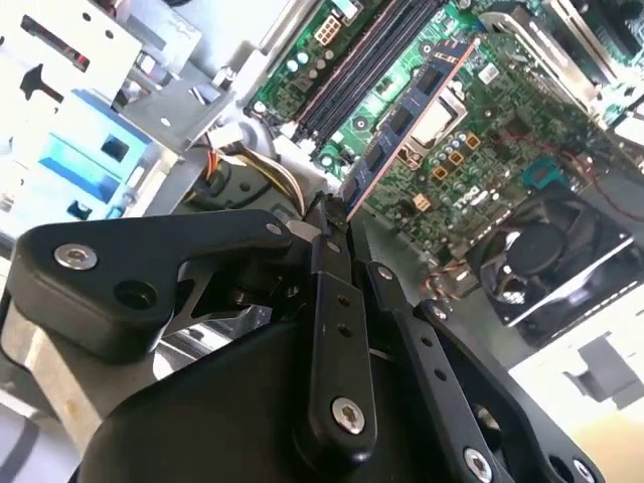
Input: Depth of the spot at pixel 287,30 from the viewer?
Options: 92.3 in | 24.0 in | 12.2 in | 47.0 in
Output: 12.2 in
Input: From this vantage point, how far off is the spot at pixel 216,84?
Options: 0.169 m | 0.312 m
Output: 0.312 m
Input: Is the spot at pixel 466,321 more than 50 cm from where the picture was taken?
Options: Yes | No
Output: No
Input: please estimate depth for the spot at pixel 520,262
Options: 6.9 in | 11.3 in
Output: 11.3 in
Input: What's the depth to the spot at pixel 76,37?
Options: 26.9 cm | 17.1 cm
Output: 17.1 cm
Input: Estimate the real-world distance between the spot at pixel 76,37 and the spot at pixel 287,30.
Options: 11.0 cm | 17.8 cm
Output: 17.8 cm
